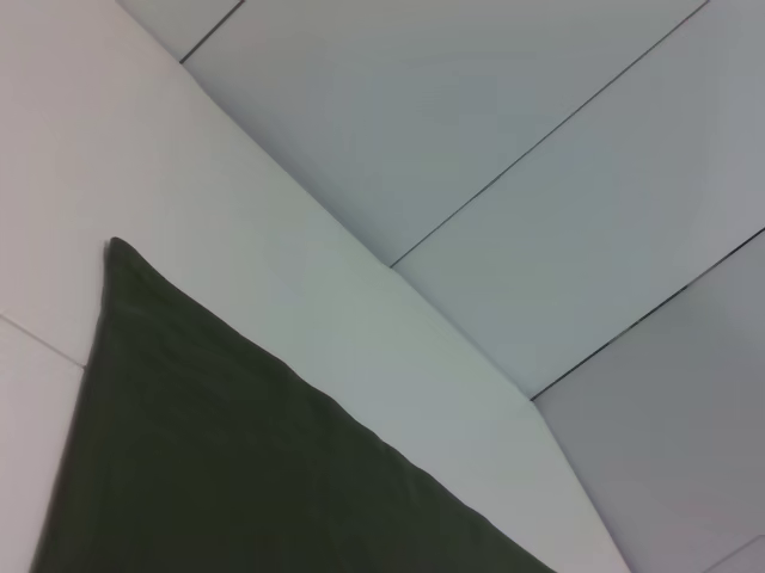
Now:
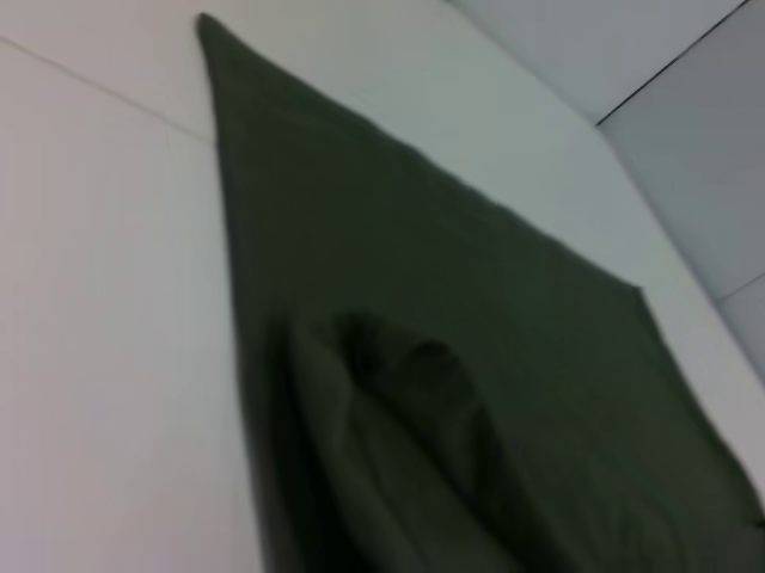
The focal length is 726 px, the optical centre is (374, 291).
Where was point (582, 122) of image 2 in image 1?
[517, 394]
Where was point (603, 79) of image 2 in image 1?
[536, 356]
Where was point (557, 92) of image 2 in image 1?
[492, 363]
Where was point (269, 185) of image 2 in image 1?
[138, 419]
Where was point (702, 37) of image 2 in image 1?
[629, 327]
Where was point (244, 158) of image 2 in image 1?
[115, 386]
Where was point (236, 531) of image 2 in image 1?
out of view
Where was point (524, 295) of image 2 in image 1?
out of view
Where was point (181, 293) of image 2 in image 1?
out of view
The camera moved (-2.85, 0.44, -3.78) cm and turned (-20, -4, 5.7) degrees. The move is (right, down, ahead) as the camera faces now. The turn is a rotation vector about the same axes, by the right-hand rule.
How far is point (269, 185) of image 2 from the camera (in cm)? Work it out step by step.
Same point in image 1: (138, 419)
Lens distortion: small
With the camera's turn undone = (138, 419) rotated by (20, 4, -5.7) degrees = (195, 183)
Shift in x = 195 - 269 = -74 px
Pixels from centre = 195 - 374 = -179 px
Depth = (focal length · move right - pixels from centre · move ahead) / shift = (726 · (-2.85) - (-179) · (-3.78)) / (-74) = (-2069.1 - 676.62) / (-74) = -2745.72 / (-74) = 37.1 cm
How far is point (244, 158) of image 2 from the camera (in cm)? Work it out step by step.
Same point in image 1: (115, 386)
Lens distortion: small
With the camera's turn undone = (115, 386) rotated by (20, 4, -5.7) degrees = (167, 153)
Shift in x = 167 - 244 = -77 px
Pixels from centre = 167 - 374 = -207 px
Depth = (focal length · move right - pixels from centre · move ahead) / shift = (726 · (-2.85) - (-207) · (-3.78)) / (-77) = (-2069.1 - 782.46) / (-77) = -2851.56 / (-77) = 37.0 cm
